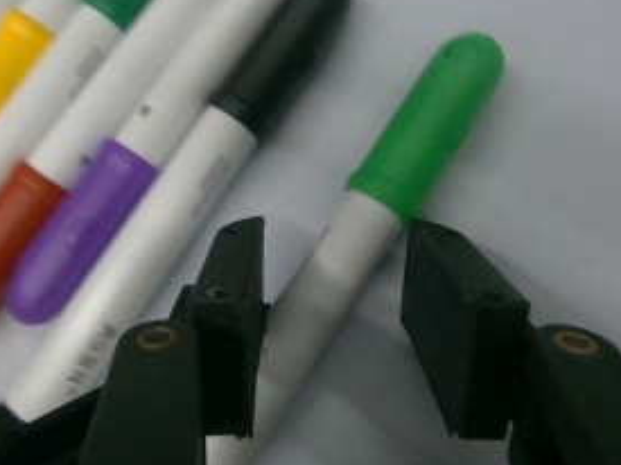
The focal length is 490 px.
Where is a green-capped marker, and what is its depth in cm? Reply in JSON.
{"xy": [423, 134], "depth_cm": 10.9}
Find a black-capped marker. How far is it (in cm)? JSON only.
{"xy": [283, 46], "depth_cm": 11.7}
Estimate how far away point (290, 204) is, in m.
0.120
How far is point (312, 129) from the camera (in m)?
0.125
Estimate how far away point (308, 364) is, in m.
0.108
